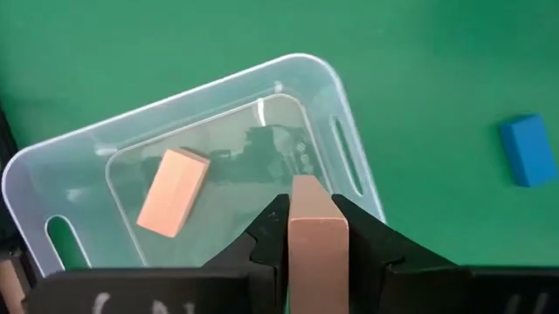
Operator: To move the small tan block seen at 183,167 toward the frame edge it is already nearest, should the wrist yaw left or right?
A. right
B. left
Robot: A
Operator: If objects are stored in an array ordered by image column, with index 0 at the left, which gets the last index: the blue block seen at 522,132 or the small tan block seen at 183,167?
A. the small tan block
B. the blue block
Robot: B
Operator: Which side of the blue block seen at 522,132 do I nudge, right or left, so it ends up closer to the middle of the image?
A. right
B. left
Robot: A
